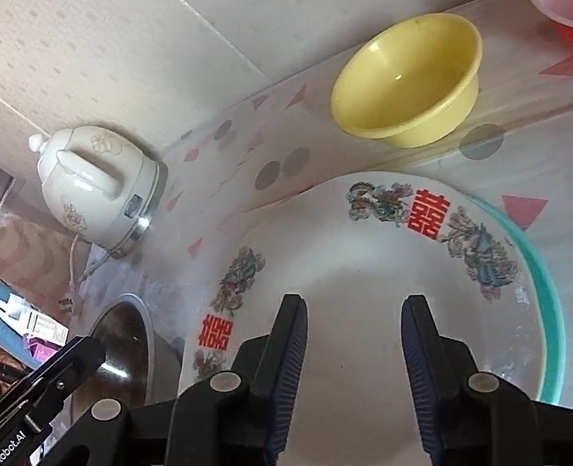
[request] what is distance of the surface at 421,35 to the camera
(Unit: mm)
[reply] Its depth is about 261 millimeters.
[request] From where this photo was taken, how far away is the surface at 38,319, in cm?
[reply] I'd say 98.0 centimeters.
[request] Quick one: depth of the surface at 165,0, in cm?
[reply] The camera is 37.5 centimeters from the surface at 165,0.
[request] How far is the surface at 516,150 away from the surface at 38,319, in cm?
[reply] 119.5 centimeters
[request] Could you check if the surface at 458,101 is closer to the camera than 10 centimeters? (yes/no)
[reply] No.
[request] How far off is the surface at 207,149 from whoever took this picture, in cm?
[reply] Maybe 48.6 centimeters.
